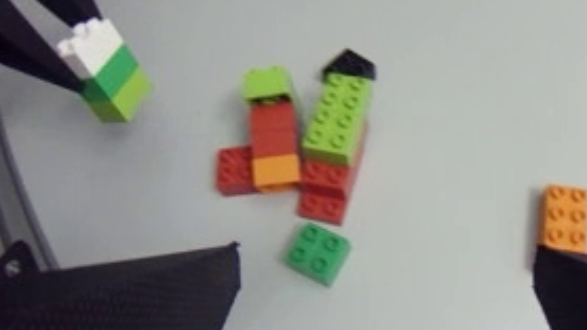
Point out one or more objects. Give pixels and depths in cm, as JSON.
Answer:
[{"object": "green brick", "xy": [117, 98], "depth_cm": 27.6}]

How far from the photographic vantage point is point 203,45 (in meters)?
0.449

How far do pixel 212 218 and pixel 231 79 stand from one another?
13.1 centimetres

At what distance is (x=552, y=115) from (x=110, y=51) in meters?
0.325

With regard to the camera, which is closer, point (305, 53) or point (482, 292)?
point (482, 292)

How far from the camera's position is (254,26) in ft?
1.469

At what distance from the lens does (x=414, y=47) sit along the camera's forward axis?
0.399 metres

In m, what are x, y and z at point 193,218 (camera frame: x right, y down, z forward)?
(-0.077, 0.041, 0.359)

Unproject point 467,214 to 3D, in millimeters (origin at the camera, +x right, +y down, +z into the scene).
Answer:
(120, 36, 318)

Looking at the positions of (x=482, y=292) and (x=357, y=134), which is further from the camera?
(x=357, y=134)

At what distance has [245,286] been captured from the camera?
1.070 ft

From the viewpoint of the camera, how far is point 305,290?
316 millimetres

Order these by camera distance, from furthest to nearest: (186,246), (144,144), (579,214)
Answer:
(144,144)
(186,246)
(579,214)

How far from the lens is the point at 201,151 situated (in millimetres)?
388

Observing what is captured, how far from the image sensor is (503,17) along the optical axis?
1.308 ft

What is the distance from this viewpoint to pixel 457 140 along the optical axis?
34.7 cm

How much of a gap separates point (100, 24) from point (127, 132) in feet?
0.532

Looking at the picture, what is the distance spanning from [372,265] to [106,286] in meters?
0.263
